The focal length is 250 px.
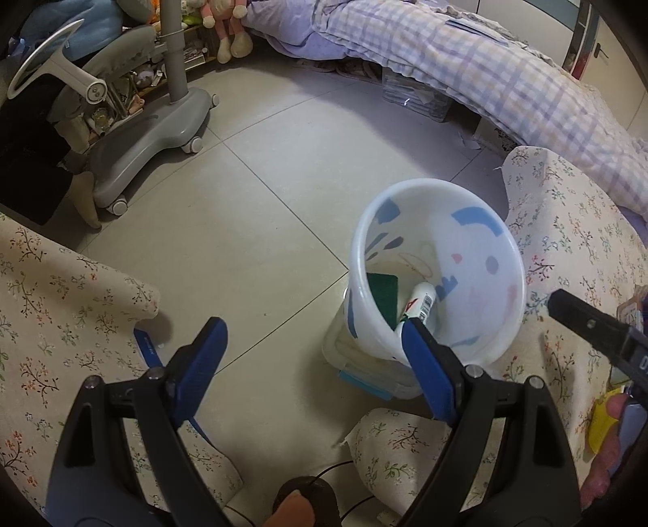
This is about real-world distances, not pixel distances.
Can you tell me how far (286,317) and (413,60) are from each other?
69.3 centimetres

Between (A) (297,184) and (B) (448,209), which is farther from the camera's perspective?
(A) (297,184)

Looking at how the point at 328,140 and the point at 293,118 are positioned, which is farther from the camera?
the point at 293,118

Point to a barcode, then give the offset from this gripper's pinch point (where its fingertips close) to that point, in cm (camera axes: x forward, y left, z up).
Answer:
(426, 303), offset (18.7, -15.6, -3.1)

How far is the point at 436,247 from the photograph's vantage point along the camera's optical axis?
1.011 ft

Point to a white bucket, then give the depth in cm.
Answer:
(425, 185), 22.2 cm

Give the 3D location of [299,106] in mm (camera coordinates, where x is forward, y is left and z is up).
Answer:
(788, 51, 538)

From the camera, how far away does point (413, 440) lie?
215 millimetres

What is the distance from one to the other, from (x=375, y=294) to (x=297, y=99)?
0.818 m

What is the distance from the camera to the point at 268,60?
1.027 metres

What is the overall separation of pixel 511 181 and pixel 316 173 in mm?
486

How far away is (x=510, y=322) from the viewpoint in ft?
0.565

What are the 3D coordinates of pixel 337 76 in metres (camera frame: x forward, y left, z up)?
(0.901, -0.102, 0.793)

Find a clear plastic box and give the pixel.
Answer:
(365,373)

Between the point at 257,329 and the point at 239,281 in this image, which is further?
the point at 239,281

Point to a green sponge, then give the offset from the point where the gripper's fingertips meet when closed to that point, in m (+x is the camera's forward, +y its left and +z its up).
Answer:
(383, 296), offset (0.196, -0.094, -0.021)

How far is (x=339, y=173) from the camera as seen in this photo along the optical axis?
2.082 feet

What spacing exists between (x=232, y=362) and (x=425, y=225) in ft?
1.358

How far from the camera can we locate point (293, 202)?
59.5 cm

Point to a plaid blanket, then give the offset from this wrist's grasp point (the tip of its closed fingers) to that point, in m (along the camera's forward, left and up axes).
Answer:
(486, 73), offset (0.209, -0.385, 0.440)

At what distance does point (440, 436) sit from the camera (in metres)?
0.209

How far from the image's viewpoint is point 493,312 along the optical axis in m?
0.212
